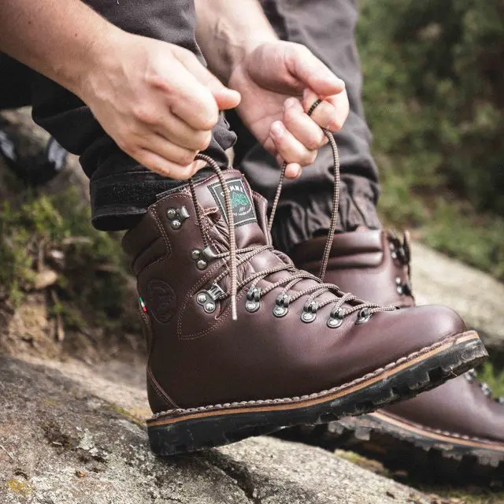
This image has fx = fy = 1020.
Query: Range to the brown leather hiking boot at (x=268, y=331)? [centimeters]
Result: 87.8 centimeters
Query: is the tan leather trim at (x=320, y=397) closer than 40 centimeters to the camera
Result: No
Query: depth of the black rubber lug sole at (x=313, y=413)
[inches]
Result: 33.5 inches
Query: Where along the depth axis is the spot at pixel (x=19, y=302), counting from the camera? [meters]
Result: 1.171 meters
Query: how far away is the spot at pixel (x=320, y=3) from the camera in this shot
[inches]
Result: 46.3 inches
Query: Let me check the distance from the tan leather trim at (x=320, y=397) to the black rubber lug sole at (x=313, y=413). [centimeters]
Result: 1.4 centimeters
